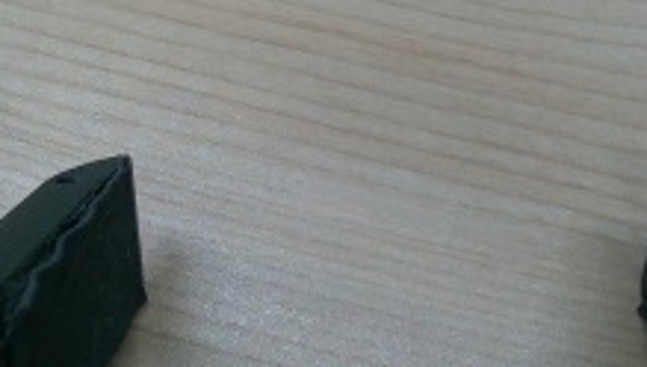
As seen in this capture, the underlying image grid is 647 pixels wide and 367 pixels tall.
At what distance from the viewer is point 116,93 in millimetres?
119

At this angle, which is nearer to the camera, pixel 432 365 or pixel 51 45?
pixel 432 365

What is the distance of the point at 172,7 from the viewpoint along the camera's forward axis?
12.8cm

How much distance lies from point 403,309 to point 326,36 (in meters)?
0.054

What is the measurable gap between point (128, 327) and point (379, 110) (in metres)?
0.055

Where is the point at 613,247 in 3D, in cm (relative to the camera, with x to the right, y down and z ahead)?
(4.7, 1.0, 10.4)

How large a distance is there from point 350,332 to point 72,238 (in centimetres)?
4.6

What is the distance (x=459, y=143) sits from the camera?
112mm

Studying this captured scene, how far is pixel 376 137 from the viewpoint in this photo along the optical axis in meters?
0.113

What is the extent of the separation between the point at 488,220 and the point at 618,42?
0.153 ft

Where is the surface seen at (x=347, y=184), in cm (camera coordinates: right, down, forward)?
(0.4, 0.0, 11.0)

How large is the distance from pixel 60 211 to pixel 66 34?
0.067 m

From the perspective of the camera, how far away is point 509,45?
121mm

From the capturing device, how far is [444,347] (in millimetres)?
98

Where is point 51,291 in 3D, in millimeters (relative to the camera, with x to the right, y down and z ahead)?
(-27, 11, 65)

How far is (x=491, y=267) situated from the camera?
0.103 meters

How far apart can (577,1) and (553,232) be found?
5.1 centimetres

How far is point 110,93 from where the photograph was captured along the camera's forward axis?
4.69 inches

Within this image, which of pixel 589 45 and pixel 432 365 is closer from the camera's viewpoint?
pixel 432 365

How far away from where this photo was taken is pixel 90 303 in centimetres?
7.3

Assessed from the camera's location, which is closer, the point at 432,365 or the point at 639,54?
the point at 432,365
